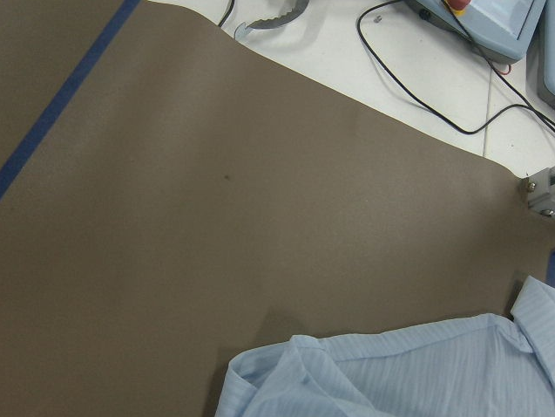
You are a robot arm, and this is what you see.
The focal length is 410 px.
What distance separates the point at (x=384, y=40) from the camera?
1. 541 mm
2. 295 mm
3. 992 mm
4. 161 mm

1

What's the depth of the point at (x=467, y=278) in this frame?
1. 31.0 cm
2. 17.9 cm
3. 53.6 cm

1

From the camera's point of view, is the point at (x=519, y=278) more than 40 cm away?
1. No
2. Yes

1

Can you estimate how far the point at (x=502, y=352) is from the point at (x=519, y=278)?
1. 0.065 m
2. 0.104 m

1

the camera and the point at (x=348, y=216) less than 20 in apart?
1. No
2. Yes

2

